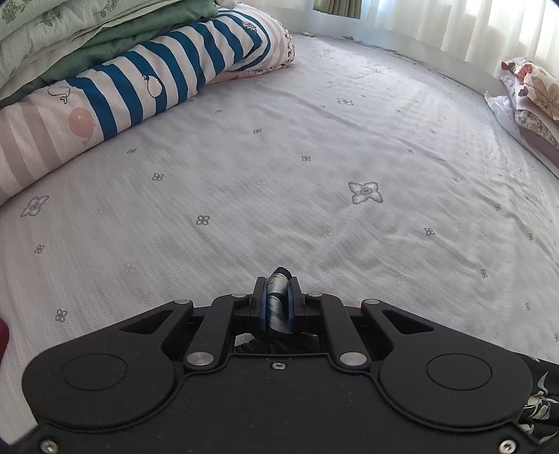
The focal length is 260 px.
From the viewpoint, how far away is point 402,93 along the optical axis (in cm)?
56.6

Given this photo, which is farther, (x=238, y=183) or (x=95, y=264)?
(x=238, y=183)

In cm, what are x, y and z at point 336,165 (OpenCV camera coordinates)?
(6.9, -6.3, 30.0)

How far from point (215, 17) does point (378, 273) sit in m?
0.513

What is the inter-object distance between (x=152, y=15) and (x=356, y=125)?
392 mm

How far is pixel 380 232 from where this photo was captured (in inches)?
9.20

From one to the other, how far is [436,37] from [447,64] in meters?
0.148

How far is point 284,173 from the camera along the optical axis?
0.916ft

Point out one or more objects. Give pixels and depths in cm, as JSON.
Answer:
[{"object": "striped quilt roll", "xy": [146, 86], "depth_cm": 31.1}]

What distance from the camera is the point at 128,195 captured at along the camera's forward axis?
234 millimetres

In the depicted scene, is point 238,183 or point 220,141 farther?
point 220,141

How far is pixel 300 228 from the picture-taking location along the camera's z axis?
0.748ft

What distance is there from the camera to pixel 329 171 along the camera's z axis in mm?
288

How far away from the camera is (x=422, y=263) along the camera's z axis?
0.697 ft

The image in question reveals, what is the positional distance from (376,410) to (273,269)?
0.522ft

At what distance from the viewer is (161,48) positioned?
323mm

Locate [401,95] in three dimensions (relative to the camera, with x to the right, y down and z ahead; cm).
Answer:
(30.8, -30.6, 54.9)

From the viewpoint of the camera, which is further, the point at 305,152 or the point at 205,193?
the point at 305,152
